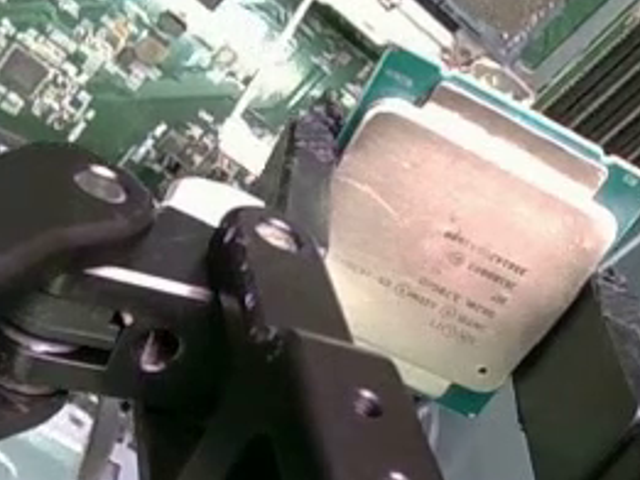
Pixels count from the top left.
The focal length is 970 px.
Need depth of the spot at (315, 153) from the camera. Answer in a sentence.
The spot at (315, 153) sits about 5.5 in away.
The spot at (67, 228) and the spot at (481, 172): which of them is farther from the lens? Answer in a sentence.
It's the spot at (481, 172).
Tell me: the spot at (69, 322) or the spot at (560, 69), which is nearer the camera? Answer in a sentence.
I'd say the spot at (69, 322).
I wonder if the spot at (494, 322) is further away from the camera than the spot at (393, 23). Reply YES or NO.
NO
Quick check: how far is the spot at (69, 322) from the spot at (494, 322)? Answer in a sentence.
It's about 2.8 in.
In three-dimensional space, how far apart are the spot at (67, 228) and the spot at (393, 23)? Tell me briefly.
6.8 in
